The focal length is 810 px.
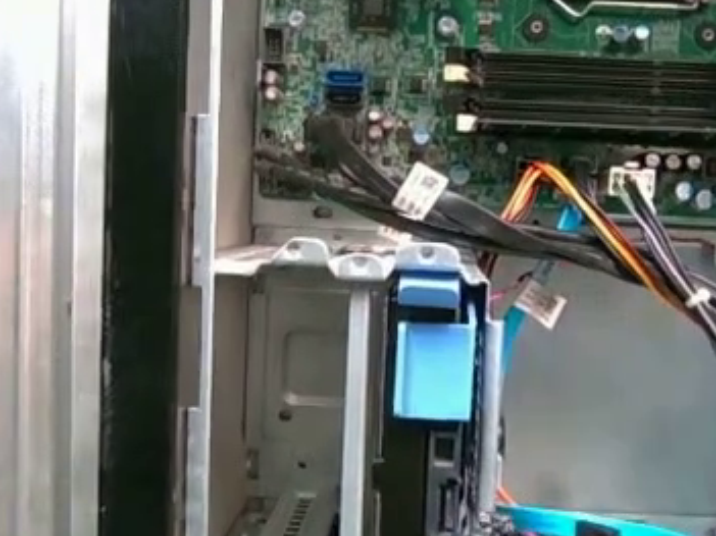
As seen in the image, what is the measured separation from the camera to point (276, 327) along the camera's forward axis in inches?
14.87

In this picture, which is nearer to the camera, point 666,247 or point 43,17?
point 666,247

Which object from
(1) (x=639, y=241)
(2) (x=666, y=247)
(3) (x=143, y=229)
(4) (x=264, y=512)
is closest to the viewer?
(3) (x=143, y=229)

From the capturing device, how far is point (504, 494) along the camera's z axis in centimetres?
38.2

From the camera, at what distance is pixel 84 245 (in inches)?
15.15

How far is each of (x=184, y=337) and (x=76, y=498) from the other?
0.227m

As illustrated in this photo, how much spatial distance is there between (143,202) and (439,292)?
7.9cm

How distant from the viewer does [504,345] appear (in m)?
0.311

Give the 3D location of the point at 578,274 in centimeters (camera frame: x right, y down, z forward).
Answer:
(10.2, 0.3, 36.9)

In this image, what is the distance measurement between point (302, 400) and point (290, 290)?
0.169 feet

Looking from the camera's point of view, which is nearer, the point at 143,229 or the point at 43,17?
the point at 143,229

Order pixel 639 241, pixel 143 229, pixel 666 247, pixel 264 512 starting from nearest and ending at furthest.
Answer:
pixel 143 229
pixel 666 247
pixel 639 241
pixel 264 512

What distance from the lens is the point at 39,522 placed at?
40.0 cm

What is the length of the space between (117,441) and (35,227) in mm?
209

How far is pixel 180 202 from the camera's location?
0.206 m

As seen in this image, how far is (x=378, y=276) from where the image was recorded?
217 millimetres

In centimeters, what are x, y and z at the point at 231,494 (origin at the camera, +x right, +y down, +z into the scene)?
(-5.2, 9.4, 34.1)

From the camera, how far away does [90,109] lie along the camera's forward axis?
1.246 ft

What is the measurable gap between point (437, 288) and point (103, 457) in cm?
9.6

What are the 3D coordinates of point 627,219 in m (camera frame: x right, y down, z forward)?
(0.117, -0.021, 0.342)

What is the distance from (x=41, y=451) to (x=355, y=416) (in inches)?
9.18

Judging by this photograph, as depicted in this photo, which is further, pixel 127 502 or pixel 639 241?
pixel 639 241

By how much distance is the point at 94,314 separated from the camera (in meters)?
0.388
